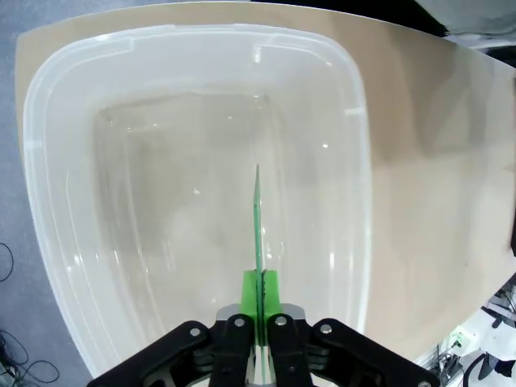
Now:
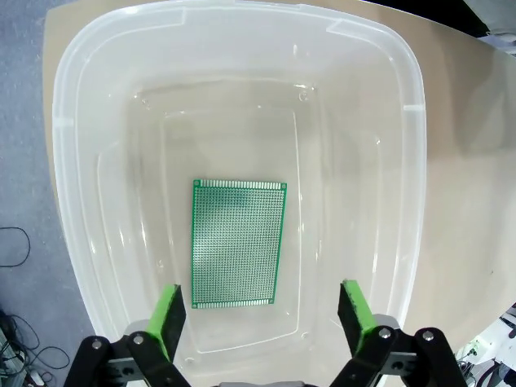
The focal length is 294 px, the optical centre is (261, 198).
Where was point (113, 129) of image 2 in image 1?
[80, 146]
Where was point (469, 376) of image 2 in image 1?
[458, 368]
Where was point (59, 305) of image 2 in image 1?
[44, 319]
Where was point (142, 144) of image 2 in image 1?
[107, 159]
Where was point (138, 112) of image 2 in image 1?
[102, 129]
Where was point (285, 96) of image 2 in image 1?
[239, 107]
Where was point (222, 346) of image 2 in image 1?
hidden
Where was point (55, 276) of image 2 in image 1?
[40, 290]
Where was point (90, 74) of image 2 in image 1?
[54, 101]
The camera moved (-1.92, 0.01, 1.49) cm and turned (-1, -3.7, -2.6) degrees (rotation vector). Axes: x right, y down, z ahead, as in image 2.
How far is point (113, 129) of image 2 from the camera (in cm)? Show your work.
In image 1: (80, 146)
Lens distortion: too large to triangulate
Depth by eye ≈ 18.9 cm
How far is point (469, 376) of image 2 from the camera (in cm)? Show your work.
In image 1: (458, 368)
Lens distortion: too large to triangulate
Depth by eye ≈ 83.5 cm
